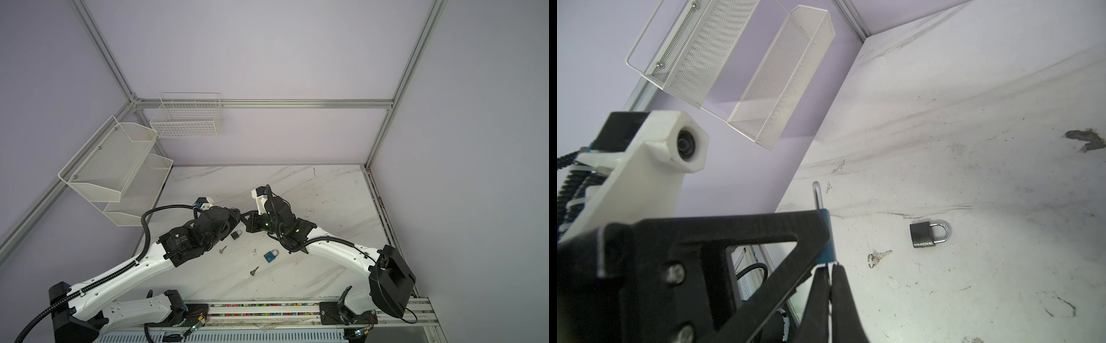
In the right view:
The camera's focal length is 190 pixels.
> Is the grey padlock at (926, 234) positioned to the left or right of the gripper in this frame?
right
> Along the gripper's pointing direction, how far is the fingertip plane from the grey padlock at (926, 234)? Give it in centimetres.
14.0 cm
